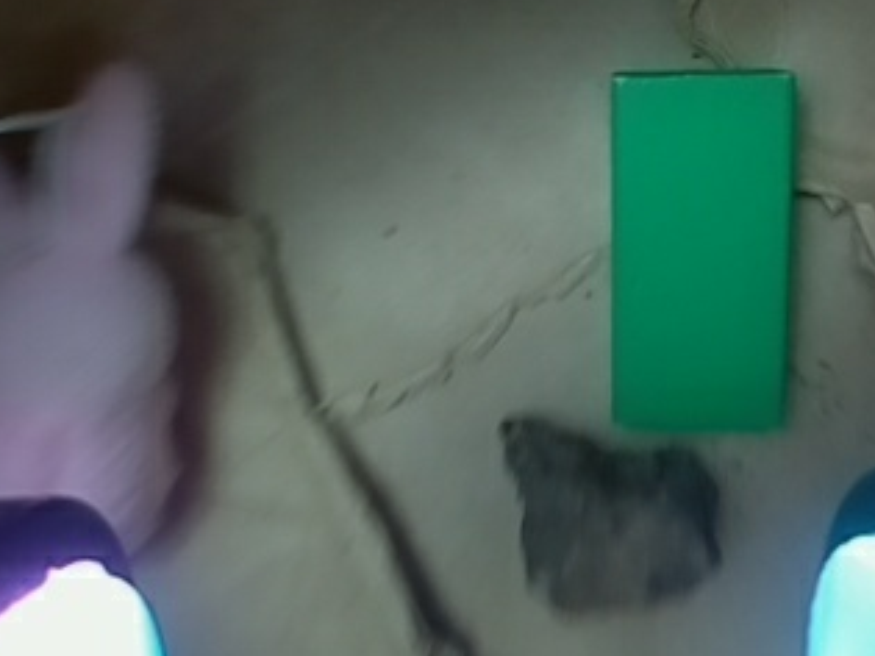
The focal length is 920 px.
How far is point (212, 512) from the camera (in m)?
0.182
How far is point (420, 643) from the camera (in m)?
0.171
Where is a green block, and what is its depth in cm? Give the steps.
Location: (704, 251)
Edges: (701, 435), (706, 71)
Size in pixels = √((706 − 701)² + (435 − 71)²) = 364 px
Actual size ≈ 6.1 cm
Distance from the camera = focal length × actual size ÷ size in pixels = 920 × 6.1 ÷ 364 = 15.4 cm
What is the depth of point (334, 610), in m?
0.176
